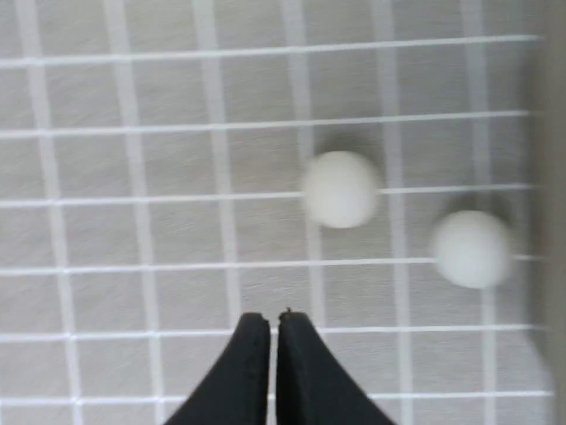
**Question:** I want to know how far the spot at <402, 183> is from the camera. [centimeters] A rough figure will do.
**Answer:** 29 cm

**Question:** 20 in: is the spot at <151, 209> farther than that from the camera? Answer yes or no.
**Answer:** No

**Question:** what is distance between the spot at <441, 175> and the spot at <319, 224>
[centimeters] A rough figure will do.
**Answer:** 7 cm

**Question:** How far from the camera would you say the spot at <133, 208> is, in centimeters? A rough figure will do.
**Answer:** 29 cm

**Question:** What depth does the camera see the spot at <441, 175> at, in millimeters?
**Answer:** 295 mm

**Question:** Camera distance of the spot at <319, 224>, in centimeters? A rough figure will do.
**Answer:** 29 cm

